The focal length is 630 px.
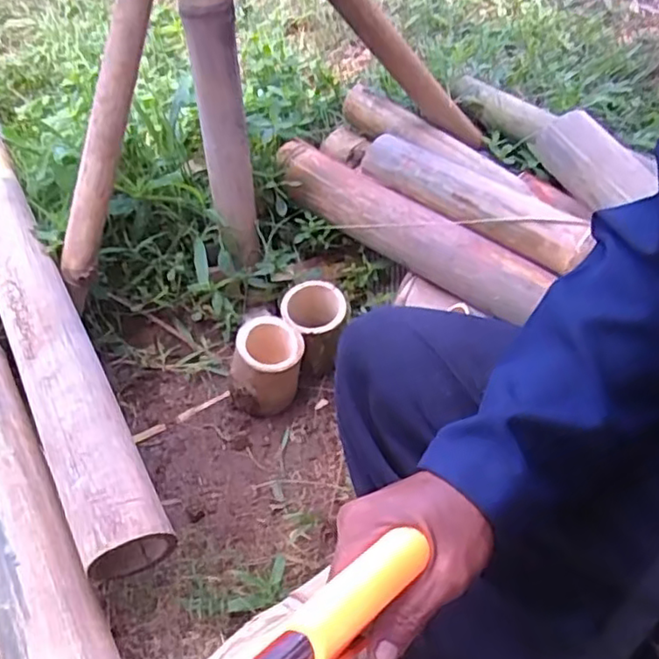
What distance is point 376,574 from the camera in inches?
13.31

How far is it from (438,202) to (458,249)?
73mm

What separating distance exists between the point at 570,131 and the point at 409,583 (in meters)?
0.619

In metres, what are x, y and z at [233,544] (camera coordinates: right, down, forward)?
(-0.102, 0.228, 0.670)

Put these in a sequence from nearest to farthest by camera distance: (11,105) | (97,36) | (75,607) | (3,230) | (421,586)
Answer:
(421,586) < (75,607) < (3,230) < (11,105) < (97,36)

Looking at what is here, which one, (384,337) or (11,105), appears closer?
(384,337)

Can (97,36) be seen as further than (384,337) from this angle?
Yes

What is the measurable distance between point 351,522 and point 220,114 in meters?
0.548

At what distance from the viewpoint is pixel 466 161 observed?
843 mm

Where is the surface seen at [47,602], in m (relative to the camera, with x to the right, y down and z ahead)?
(-0.223, 0.216, 0.497)

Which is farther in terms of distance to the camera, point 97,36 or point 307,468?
point 97,36

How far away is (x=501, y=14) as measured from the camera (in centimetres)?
128.9

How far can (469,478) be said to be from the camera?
372 millimetres

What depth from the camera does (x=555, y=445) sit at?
38.0cm

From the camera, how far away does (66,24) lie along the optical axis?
118.9cm

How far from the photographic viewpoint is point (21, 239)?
2.301 feet

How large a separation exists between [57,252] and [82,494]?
0.326 meters

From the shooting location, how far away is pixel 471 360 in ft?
1.678

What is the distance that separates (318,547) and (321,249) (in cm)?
42.7

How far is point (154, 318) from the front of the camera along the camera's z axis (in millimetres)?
857

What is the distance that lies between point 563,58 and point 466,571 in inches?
42.95

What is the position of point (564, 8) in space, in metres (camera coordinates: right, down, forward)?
(0.485, -0.662, 1.306)

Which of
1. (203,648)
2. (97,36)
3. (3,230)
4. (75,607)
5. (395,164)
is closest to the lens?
(75,607)
